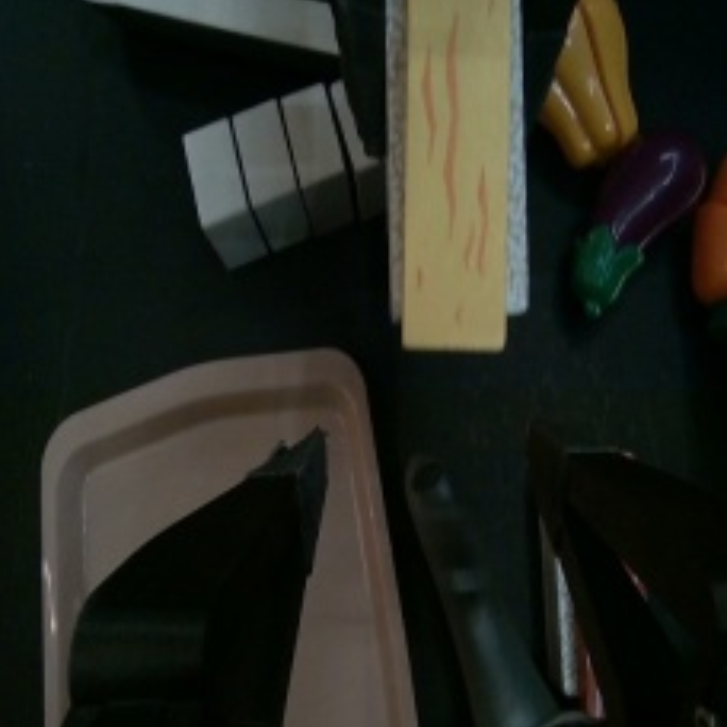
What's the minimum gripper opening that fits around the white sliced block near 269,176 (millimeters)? 19 mm
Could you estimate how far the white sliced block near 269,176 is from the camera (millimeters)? 220 mm
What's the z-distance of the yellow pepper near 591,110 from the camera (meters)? 0.24 m
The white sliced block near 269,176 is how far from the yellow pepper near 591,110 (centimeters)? 15 cm
